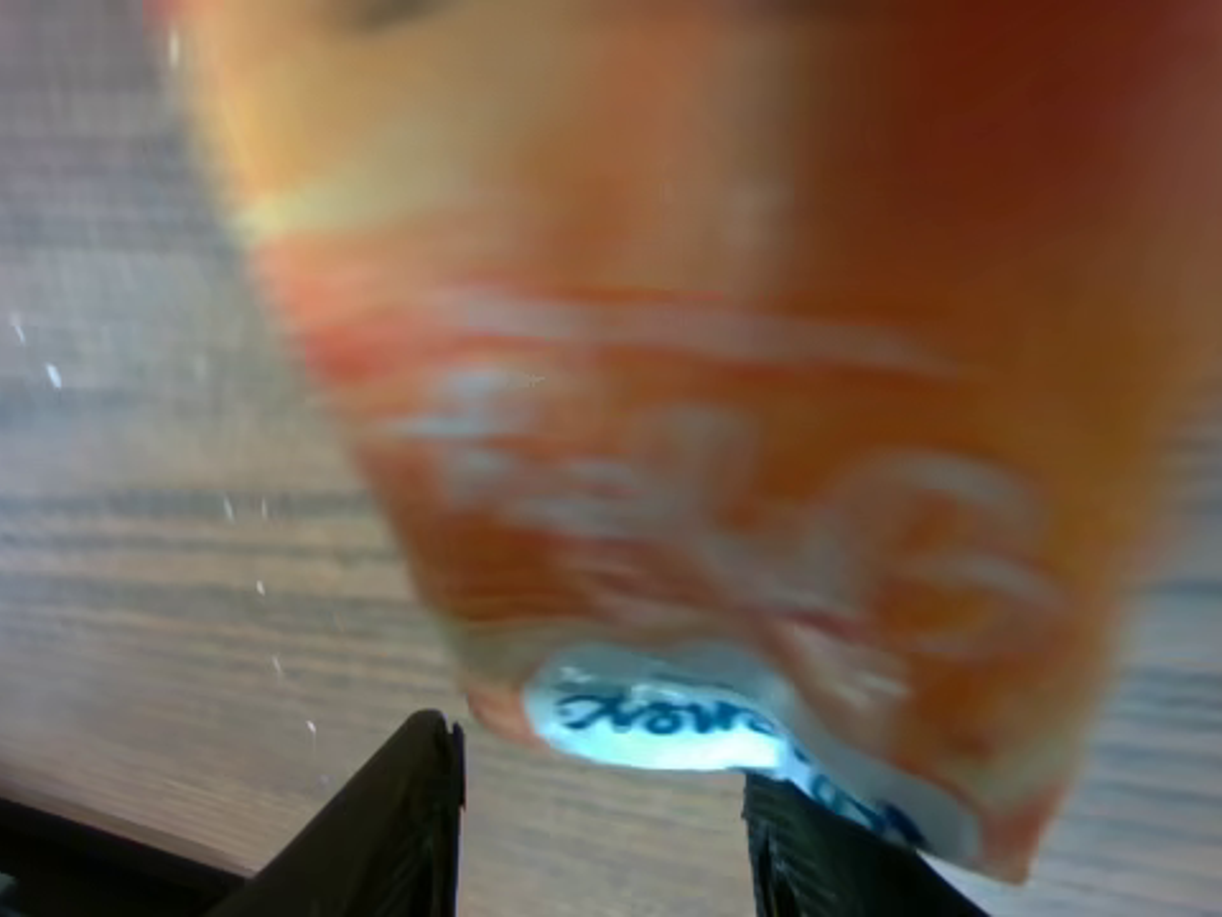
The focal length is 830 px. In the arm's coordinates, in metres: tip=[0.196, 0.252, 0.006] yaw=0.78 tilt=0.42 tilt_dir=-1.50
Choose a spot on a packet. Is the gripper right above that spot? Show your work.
Packet: pixel (770, 284)
Where the gripper would land: (658, 647)
Error right in the picture ≈ 0.008 m
Error up in the picture ≈ 0.054 m
Picture right, in the arm's axes = (cos(yaw), sin(yaw)) = (cos(0.78), sin(0.78)) = (0.711, 0.703)
Picture up, in the arm's axes = (-sin(yaw), cos(yaw)) = (-0.703, 0.711)
Move = error right * picture right + error up * picture up = 0.008 * (0.711, 0.703) + 0.054 * (-0.703, 0.711) = (-0.032, 0.044) m
New position = tip + move = (0.196, 0.252) + (-0.032, 0.044) = (0.164, 0.296) m
Distance to move = sqrt((-0.032)^2 + 0.044^2) = 0.054 m
Lined up (within 0.02 m)? 0.054 >= 0.02, so no
